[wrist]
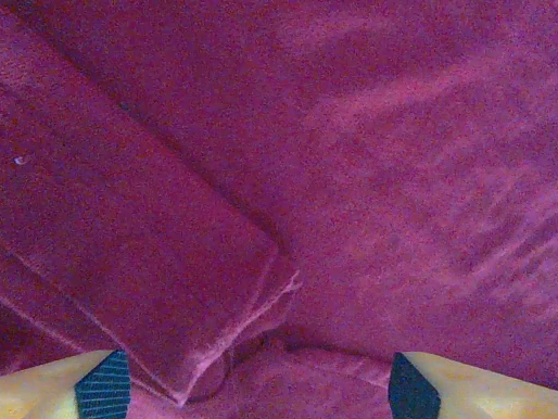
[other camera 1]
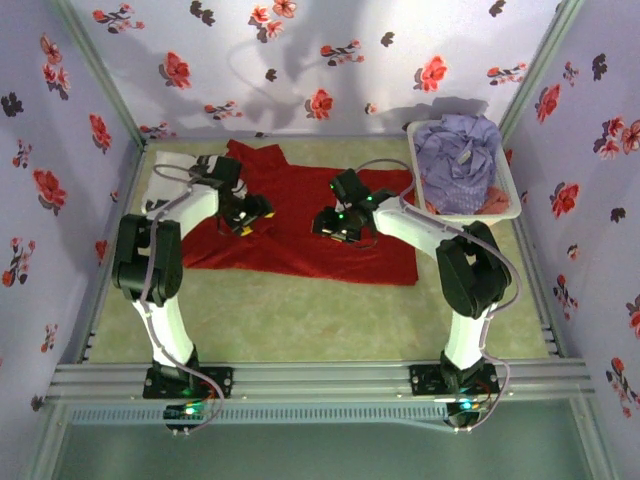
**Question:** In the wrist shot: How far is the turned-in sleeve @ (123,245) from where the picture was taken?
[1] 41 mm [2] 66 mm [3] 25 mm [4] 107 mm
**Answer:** 4

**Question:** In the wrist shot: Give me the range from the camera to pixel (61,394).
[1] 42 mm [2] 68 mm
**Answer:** 2

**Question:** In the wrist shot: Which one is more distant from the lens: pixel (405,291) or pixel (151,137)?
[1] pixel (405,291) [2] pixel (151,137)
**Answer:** 1

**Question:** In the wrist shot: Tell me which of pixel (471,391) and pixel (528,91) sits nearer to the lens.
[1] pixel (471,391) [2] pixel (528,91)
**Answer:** 1

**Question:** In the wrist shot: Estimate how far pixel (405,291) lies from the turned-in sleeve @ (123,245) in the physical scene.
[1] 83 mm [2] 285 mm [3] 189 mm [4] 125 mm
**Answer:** 4

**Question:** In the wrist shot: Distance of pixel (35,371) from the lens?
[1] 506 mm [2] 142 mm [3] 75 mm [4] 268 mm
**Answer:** 3

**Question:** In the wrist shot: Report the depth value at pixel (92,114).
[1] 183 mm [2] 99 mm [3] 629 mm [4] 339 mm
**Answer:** 2

